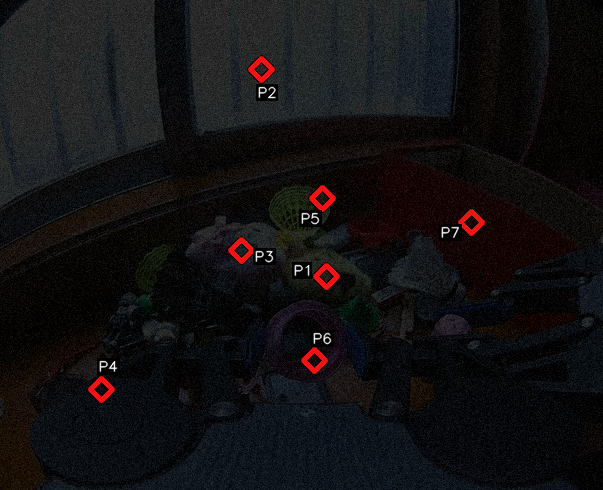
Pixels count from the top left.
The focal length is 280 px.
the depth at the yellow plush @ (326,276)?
approximately 253mm

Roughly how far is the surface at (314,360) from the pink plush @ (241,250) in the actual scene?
approximately 115mm

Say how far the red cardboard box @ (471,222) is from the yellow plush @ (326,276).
approximately 180mm

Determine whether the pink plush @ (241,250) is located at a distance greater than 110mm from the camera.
yes

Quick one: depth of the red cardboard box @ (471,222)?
approximately 281mm

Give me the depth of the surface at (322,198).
approximately 298mm

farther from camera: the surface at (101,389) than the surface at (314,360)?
no

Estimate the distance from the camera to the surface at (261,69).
approximately 472mm

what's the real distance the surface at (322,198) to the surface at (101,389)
approximately 272mm

